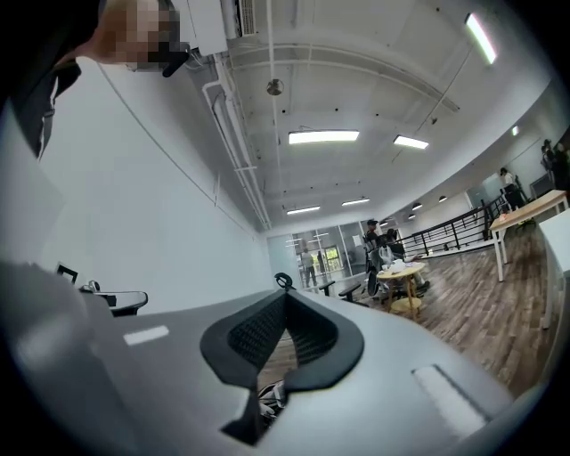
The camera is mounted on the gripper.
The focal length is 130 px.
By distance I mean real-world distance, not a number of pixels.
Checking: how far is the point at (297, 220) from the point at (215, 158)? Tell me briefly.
They're about 4.12 metres apart.

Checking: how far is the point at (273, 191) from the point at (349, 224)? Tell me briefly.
They're about 3.55 metres apart.

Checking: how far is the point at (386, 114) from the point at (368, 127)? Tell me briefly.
They're about 0.52 metres apart.

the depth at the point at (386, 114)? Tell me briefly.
Its depth is about 2.05 metres.

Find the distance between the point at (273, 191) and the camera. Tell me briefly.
Depth: 4.52 metres.

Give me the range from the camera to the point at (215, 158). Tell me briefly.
Looks like 1.97 metres.

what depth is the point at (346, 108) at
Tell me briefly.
Approximately 1.97 metres.

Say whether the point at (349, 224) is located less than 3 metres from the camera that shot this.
No.

